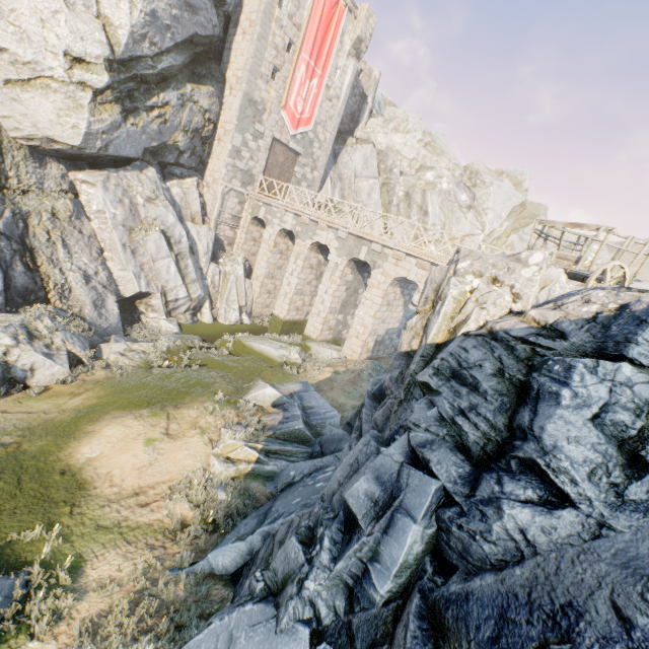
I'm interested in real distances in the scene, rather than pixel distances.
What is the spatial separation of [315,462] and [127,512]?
4609 millimetres

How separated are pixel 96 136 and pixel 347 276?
1377 centimetres

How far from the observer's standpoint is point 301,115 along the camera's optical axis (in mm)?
23219

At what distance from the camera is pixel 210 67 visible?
19688 millimetres

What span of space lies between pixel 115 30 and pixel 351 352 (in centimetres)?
1819

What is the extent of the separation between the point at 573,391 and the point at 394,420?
309 centimetres

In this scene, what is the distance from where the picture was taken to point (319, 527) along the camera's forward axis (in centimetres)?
477

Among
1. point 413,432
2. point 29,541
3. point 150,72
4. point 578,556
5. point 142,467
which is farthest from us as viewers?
point 150,72

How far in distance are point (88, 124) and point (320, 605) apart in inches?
752

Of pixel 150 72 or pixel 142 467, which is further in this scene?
pixel 150 72

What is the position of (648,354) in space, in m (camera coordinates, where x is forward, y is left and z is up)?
(3.63, -3.63, -0.33)

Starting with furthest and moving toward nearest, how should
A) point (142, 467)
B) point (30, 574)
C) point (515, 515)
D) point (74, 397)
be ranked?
1. point (74, 397)
2. point (142, 467)
3. point (30, 574)
4. point (515, 515)

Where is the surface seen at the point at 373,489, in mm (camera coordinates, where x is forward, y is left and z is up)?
(4363, -661, -2216)

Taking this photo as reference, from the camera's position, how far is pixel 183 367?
13227 millimetres

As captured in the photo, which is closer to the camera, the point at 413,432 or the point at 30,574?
the point at 413,432

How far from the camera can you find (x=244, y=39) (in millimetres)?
19406

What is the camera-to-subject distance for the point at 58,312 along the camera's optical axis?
13000 mm

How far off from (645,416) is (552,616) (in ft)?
7.37

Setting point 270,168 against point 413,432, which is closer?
point 413,432

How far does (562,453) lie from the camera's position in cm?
331

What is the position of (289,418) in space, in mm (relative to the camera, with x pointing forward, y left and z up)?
(11203, 1208, -3238)

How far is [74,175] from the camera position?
15391mm

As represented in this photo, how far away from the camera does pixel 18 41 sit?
12648 millimetres
